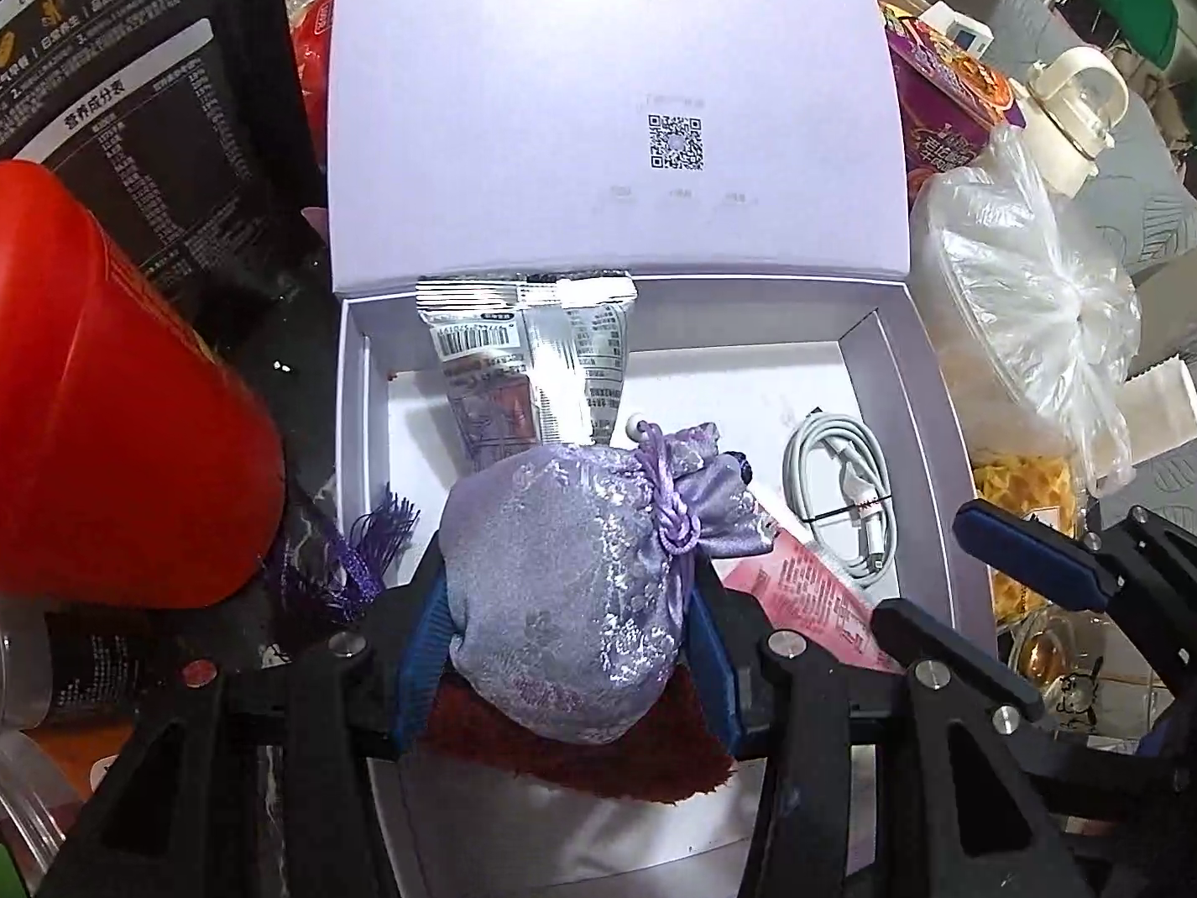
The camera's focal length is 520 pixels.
> Jaw opening for the lilac drawstring pouch at <565, 545>?
0.052 metres
> camera to the lilac drawstring pouch at <565, 545> distance pls
0.093 metres
> how far apart the dark red fuzzy cloth at <668, 758> and the lilac drawstring pouch at <565, 545>
0.080 metres
> In terms of distance to the camera, which is greater: the red bottle at <136, 427> or the dark red fuzzy cloth at <668, 758>?
the dark red fuzzy cloth
> From this vantage point, how far off is the silver snack packet at <532, 355>?
0.144 metres
> Length of the straight line joining the red bottle at <136, 427> and the silver snack packet at <532, 355>?
0.107 metres
